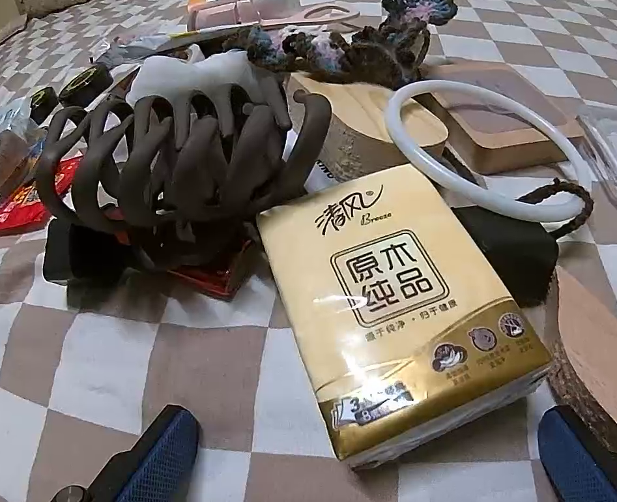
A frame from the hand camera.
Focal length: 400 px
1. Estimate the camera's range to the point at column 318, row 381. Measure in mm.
80 mm
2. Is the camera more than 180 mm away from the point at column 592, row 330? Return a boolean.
false
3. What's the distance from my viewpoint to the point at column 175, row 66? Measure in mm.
149 mm
